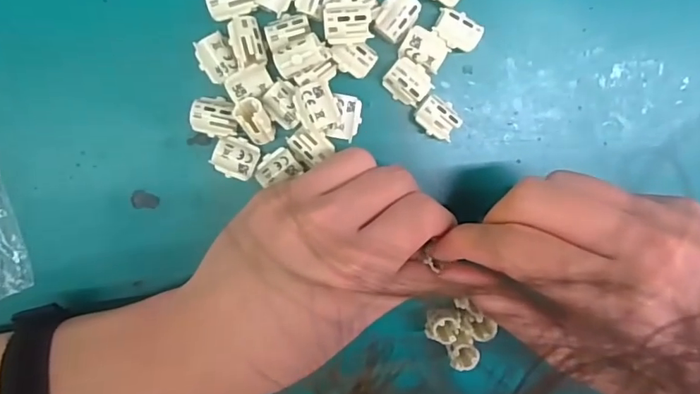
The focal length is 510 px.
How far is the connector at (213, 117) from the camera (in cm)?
25.2
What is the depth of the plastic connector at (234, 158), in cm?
25.8
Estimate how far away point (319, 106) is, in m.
0.24
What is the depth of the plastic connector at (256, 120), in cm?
24.5
